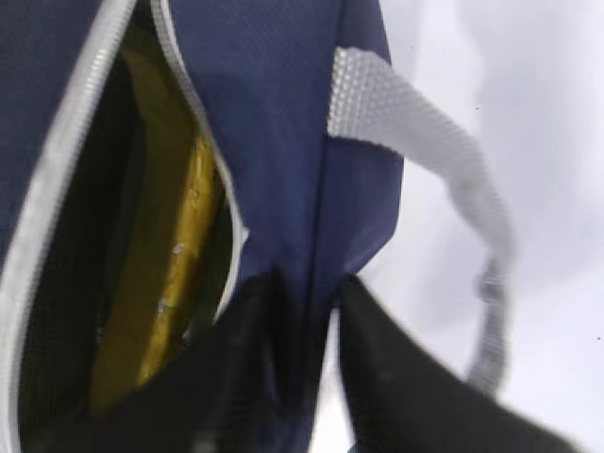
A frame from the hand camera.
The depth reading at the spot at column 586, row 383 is 288 mm.
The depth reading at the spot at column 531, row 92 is 296 mm.
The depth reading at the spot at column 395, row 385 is 72 mm.
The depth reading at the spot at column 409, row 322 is 309 mm.
